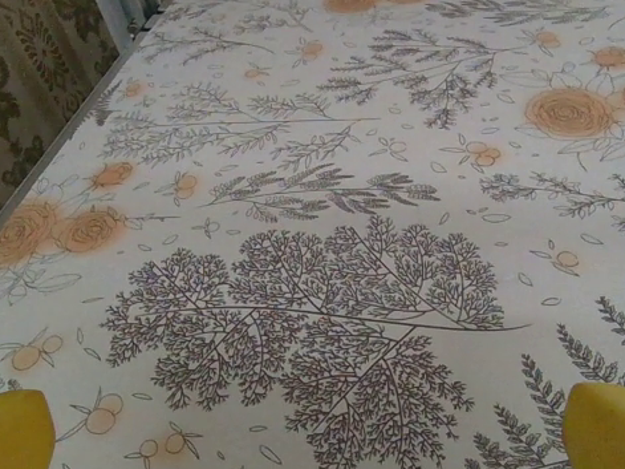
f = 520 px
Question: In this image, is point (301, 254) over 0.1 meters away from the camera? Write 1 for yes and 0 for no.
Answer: 1

